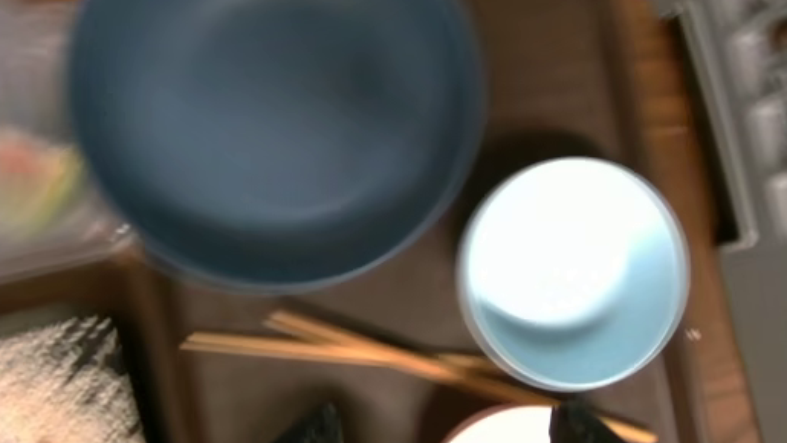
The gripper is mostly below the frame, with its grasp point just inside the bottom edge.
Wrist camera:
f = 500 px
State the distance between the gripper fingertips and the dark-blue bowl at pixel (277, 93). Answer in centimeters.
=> 25 cm
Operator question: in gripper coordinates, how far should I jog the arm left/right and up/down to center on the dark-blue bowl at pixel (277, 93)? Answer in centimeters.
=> 10 cm to the left and 3 cm up
